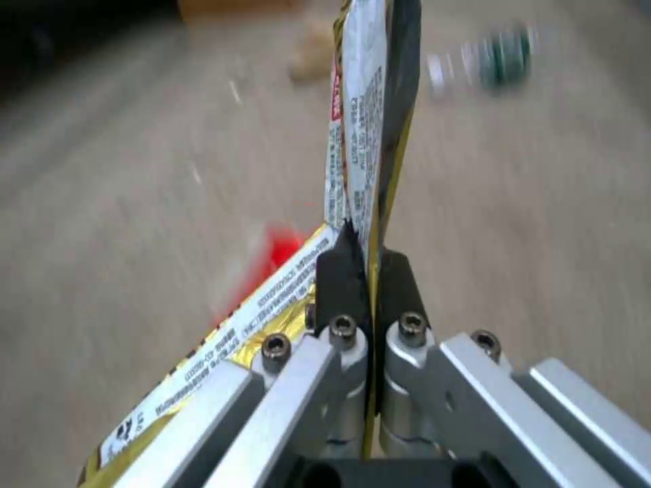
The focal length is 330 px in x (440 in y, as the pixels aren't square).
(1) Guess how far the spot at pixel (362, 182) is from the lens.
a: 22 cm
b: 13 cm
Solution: b
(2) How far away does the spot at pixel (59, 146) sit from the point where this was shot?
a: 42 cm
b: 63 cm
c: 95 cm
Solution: b
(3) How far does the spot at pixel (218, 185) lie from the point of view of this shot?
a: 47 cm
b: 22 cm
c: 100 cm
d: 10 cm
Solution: a
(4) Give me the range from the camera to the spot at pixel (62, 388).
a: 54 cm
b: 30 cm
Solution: b
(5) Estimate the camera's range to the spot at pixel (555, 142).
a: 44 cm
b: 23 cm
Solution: a
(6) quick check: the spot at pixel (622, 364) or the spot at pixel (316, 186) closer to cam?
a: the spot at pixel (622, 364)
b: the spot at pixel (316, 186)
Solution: a
